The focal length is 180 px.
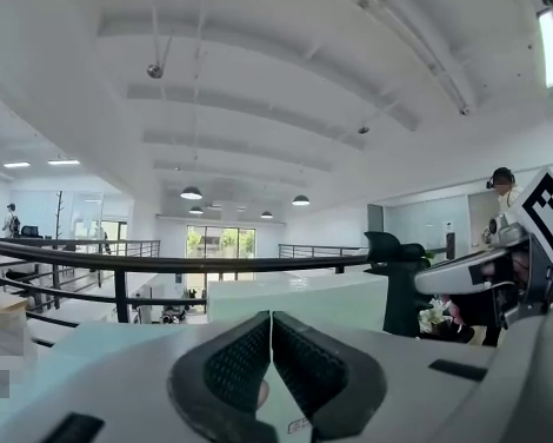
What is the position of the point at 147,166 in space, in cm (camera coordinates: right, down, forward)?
(-385.6, -168.1, 451.3)

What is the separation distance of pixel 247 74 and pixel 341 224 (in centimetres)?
484.8

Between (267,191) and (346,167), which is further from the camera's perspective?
(267,191)

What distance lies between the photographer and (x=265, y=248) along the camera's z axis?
726.5 cm

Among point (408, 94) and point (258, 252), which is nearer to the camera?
point (408, 94)

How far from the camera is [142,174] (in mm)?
4271

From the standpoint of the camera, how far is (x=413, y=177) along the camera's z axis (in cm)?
341.3

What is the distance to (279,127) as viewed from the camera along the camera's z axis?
3.958m

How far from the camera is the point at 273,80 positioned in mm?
2648

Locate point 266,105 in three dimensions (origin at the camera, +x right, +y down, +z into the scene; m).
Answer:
(-0.187, -2.384, 3.290)

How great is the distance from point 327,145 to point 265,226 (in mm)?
3988

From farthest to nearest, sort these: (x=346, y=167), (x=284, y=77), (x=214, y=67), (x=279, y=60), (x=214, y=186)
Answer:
(x=214, y=186) → (x=346, y=167) → (x=284, y=77) → (x=214, y=67) → (x=279, y=60)

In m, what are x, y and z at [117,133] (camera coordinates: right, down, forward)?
(-3.037, -1.723, 2.497)

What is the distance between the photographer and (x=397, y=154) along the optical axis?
3723 millimetres

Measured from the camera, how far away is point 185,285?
7.219m

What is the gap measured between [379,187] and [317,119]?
7.624ft

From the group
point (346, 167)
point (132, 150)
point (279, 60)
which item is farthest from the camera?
point (346, 167)

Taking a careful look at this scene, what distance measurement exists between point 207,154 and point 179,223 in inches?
118.50

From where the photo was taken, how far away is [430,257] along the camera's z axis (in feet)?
5.394

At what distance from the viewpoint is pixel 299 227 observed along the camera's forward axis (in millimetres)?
7376

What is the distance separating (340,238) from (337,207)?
1014 mm

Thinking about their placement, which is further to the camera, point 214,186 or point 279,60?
point 214,186

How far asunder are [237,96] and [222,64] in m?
0.777
